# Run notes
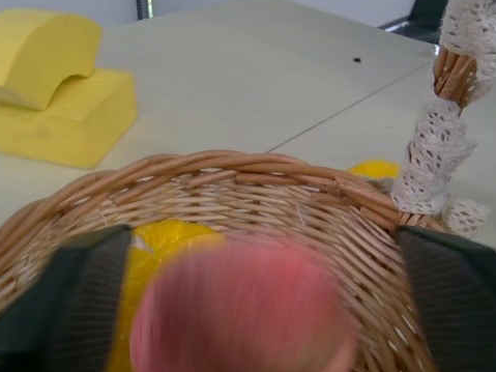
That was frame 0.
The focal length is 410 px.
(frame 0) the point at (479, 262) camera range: 0.075 meters
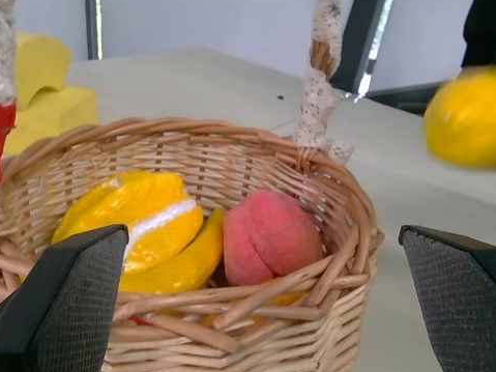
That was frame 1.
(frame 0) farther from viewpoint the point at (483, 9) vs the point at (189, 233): the point at (189, 233)
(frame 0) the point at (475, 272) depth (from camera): 0.073 meters
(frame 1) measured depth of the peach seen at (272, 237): 0.232 meters
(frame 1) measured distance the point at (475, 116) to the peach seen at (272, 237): 0.115 meters
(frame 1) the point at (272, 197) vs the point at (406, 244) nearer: the point at (406, 244)
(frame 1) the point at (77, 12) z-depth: 0.924 meters
